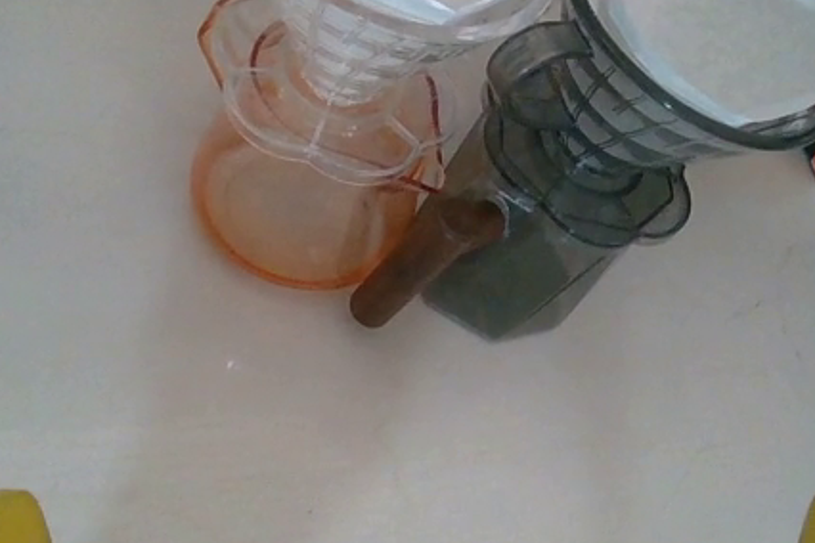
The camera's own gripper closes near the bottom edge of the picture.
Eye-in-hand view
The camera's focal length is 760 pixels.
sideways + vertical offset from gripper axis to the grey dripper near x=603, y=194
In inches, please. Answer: 2.6 to the right; 1.1 down
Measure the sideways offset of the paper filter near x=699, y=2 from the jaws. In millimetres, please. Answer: 92 to the right
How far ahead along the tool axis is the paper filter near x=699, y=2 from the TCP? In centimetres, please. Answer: 18.9
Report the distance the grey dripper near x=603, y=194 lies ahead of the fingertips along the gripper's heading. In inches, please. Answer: 7.4
